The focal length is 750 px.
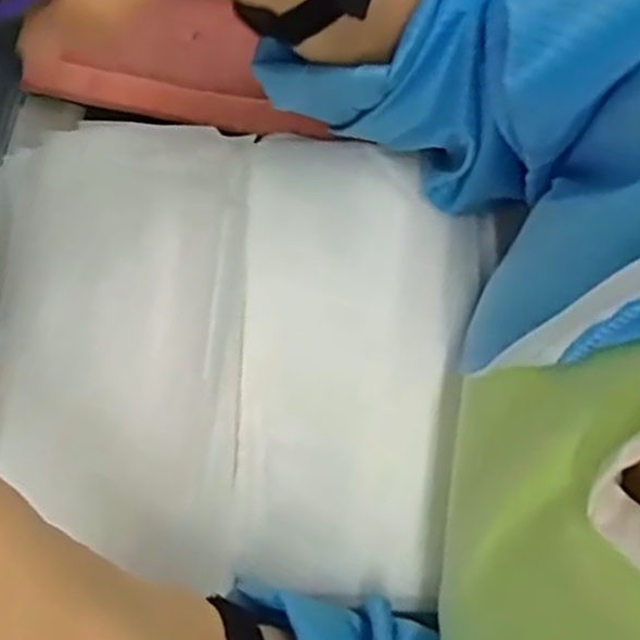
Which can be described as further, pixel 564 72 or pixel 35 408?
pixel 35 408

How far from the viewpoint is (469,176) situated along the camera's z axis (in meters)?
0.383

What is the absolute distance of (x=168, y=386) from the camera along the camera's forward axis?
0.402 metres

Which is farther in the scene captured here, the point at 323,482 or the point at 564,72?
the point at 323,482

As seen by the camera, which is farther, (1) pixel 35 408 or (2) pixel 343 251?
(2) pixel 343 251

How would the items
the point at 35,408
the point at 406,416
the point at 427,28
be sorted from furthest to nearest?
1. the point at 406,416
2. the point at 35,408
3. the point at 427,28

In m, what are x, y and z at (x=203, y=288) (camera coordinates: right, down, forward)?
(-0.065, -0.018, 0.417)

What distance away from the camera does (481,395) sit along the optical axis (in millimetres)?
335

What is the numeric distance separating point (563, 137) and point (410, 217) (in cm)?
12.6

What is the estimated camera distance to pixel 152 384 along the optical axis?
0.399 m

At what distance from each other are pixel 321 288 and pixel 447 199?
0.083 meters

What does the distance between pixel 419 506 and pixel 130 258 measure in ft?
0.642

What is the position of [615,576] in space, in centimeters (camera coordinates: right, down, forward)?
(9.0, 7.8, 26.5)

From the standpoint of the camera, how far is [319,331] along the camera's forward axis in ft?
1.378

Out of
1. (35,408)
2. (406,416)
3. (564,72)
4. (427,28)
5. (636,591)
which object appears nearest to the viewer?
(636,591)

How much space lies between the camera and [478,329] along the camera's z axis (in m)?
0.343

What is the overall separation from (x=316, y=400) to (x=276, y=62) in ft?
0.577

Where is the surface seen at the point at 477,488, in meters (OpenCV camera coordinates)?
(0.062, 0.066, 0.331)

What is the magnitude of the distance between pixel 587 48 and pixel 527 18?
0.024m

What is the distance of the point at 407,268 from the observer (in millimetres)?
426

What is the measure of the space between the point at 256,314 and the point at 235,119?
0.117 m

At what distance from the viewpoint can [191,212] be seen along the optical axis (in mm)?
416

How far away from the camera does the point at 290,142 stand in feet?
1.369
